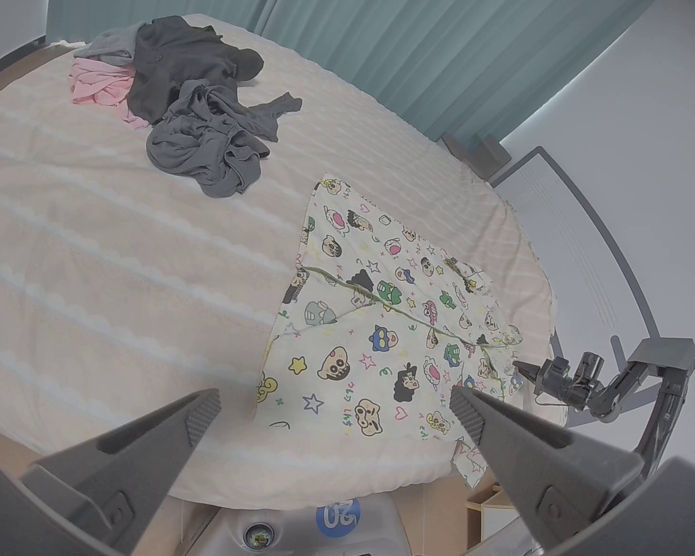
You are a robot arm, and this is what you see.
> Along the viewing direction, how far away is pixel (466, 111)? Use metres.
1.359
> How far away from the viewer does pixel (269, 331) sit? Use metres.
0.279
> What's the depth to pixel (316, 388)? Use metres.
0.276
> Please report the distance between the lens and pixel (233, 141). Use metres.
0.332
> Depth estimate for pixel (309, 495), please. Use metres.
0.220
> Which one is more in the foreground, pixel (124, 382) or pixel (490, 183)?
pixel (124, 382)
